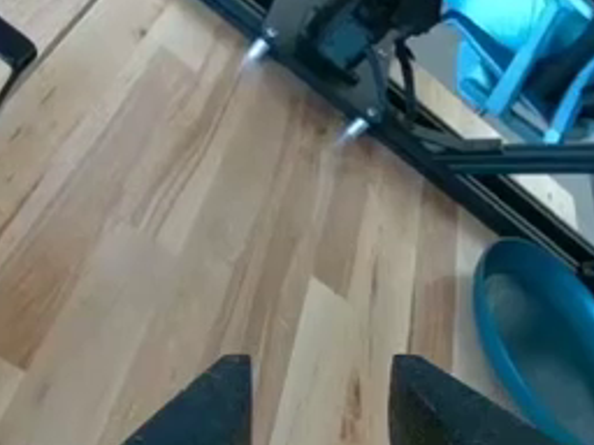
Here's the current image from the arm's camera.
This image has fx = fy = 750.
Looking at this photo, what's the depth of the surface at x=31, y=267? Roughly is fine.
=> 372 mm
Looking at this photo, what's the depth of the surface at x=191, y=422? Roughly is fine.
=> 80 mm
Looking at this photo, what's the depth of the surface at x=553, y=325? Roughly is fine.
=> 671 mm
Looking at this photo, what's the depth of the surface at x=235, y=100? Roughly is fine.
=> 572 mm
Looking at this photo, what's the depth of the surface at x=249, y=246? Roughly is fine.
=> 488 mm
